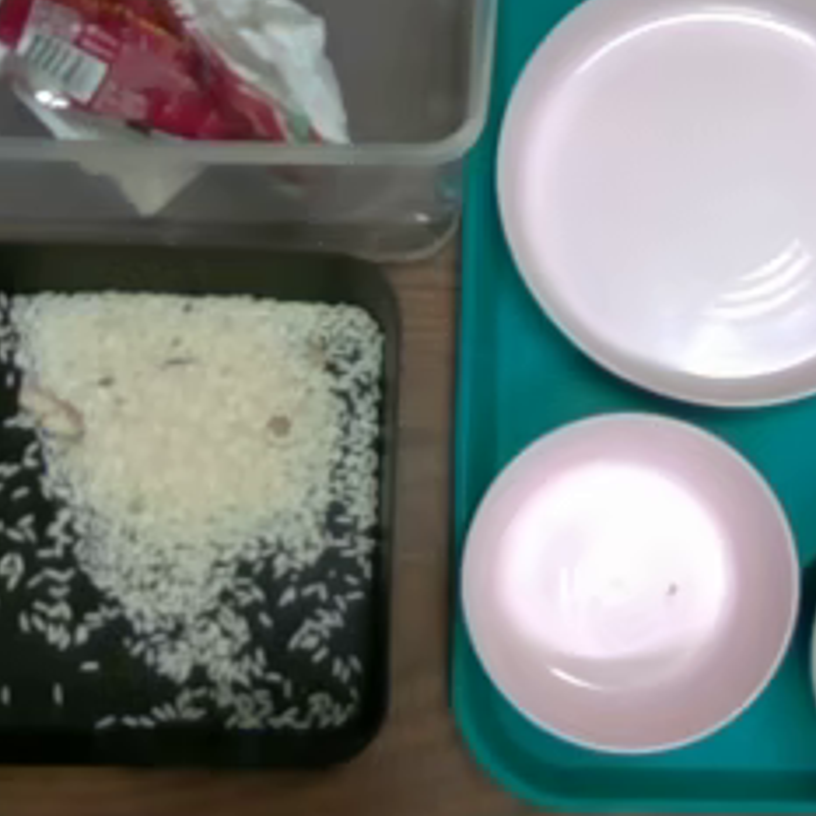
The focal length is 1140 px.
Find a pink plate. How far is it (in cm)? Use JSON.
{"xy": [628, 562], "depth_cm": 45.0}
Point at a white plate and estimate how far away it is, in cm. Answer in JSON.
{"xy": [730, 166], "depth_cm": 47.3}
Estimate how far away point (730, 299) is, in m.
0.466
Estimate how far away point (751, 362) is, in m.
0.463
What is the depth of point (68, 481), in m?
0.439
